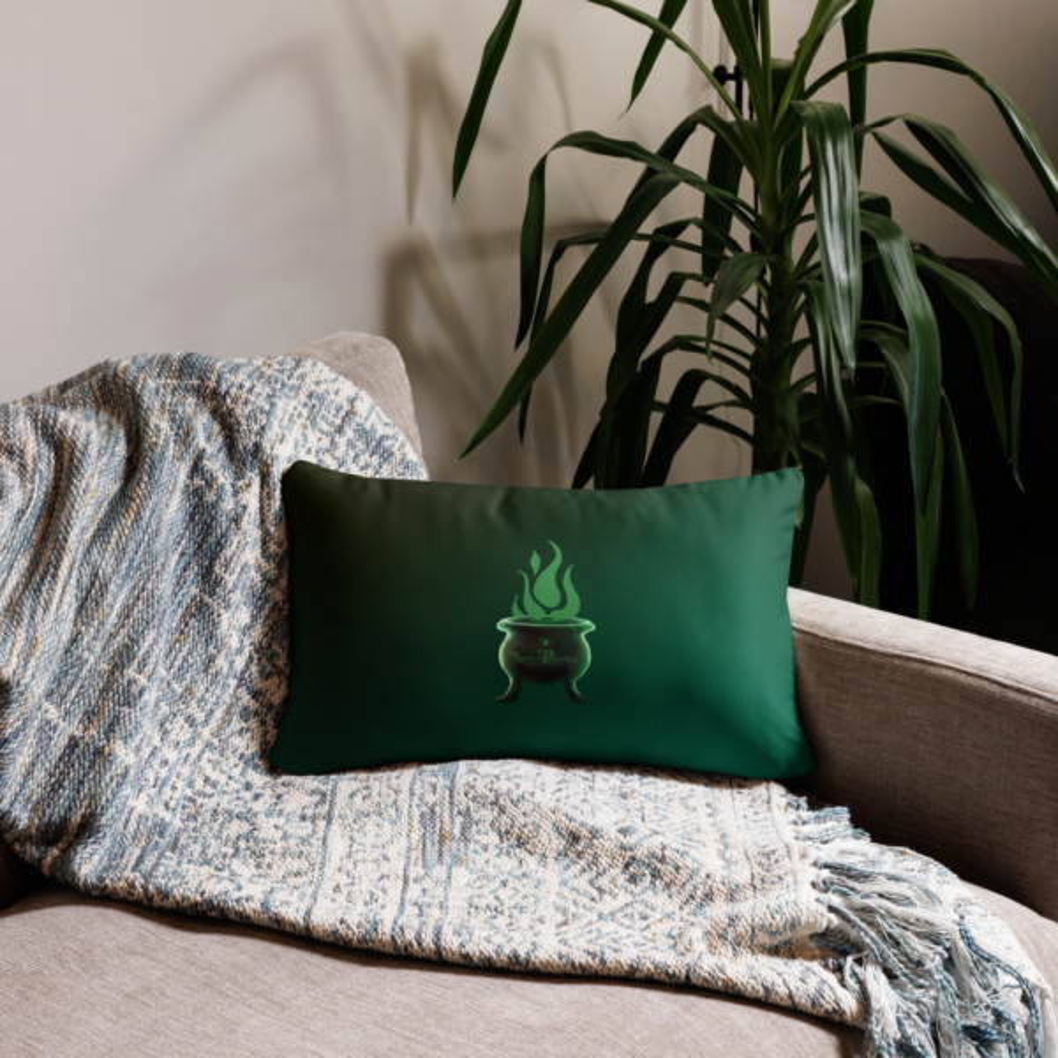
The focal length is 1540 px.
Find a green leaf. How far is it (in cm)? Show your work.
Position in the image: (917, 344)
Edge pixels: (886, 217), (924, 506)
Apparent span = sqrt((924 - 886)^2 + (506 - 217)^2) = 291 px
Real span: about 32.0 cm
Depth = focal length * real span / apparent span = 1540 * 32.0 / 291 = 169.3 cm
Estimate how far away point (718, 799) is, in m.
1.499
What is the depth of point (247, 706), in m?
1.561
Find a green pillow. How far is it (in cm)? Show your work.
Position in the image: (542, 626)
Edge pixels: (293, 621), (790, 632)
Apparent span = sqrt((790 - 293)^2 + (632 - 621)^2) = 497 px
Real span: about 49.4 cm
Depth = focal length * real span / apparent span = 1540 * 49.4 / 497 = 153.1 cm
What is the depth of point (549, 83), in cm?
236.7
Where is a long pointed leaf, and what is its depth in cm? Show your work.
Position in the image: (834, 424)
Edge pixels: (813, 283), (856, 579)
Apparent span = sqrt((856 - 813)^2 + (579 - 283)^2) = 299 px
Real span: about 33.2 cm
Depth = focal length * real span / apparent span = 1540 * 33.2 / 299 = 171.0 cm
